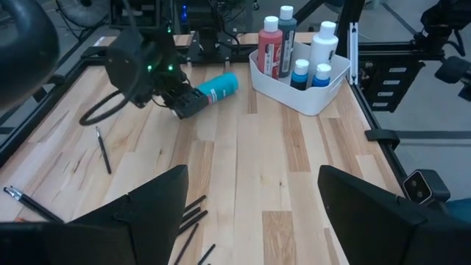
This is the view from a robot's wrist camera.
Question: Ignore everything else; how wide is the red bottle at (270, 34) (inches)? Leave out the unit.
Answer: 1.8

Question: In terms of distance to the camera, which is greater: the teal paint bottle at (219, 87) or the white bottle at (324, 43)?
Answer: teal paint bottle

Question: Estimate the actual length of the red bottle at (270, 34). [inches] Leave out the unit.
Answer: 4.7

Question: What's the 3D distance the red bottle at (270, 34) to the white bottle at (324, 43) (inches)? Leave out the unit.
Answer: 4.3

